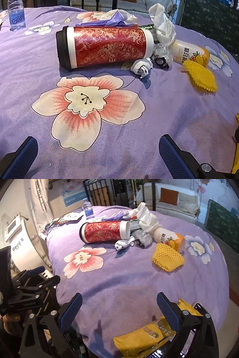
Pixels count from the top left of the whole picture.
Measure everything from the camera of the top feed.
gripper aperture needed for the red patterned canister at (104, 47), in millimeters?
~70mm.

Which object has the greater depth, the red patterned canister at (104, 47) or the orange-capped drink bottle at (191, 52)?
The orange-capped drink bottle.

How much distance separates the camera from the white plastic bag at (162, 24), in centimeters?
~29.7cm.

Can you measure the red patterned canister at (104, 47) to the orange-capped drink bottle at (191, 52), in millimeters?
~225mm.

